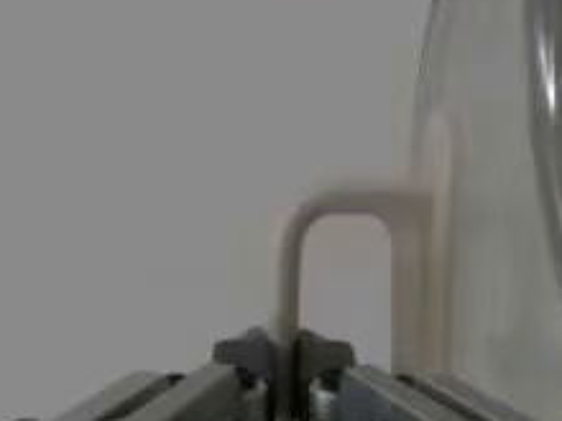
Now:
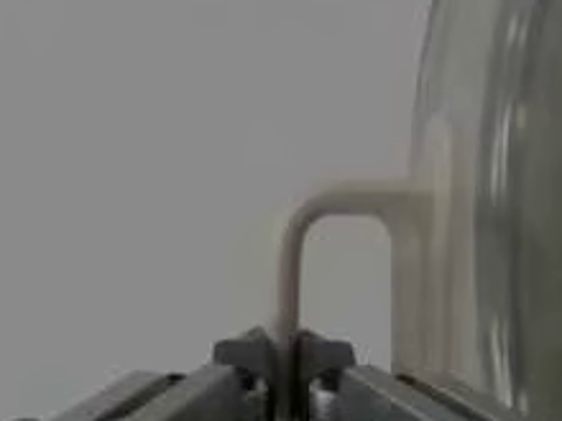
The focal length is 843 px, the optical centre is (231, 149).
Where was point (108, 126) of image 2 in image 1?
out of view
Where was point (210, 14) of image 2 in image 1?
out of view
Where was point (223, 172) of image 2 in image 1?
[251, 31]
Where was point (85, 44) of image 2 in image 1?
out of view
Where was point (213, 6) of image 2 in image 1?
out of view
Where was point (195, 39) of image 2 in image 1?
out of view
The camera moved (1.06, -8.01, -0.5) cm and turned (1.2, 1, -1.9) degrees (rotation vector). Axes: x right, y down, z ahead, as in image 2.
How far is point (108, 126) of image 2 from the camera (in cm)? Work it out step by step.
Same point in image 1: out of view, so can't triangulate
Depth by eye ≈ 55.3 cm
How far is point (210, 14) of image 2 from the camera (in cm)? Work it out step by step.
Same point in image 1: out of view, so can't triangulate
Depth by eye ≈ 55.7 cm
